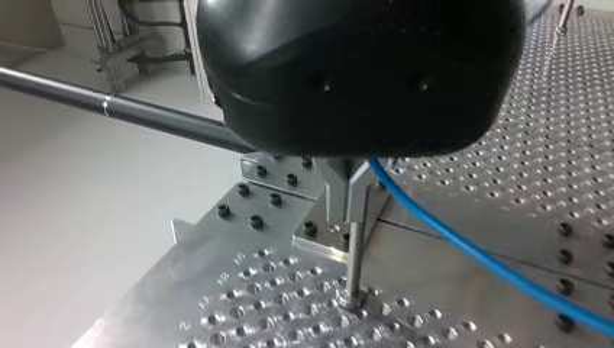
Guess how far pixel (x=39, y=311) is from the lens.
3.7ft
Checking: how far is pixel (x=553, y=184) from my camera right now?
1.2ft
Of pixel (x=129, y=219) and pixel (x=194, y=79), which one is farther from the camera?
pixel (x=194, y=79)
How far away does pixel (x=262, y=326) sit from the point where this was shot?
0.9ft
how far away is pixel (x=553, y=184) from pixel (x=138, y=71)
7.1ft
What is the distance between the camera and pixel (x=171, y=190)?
5.0ft
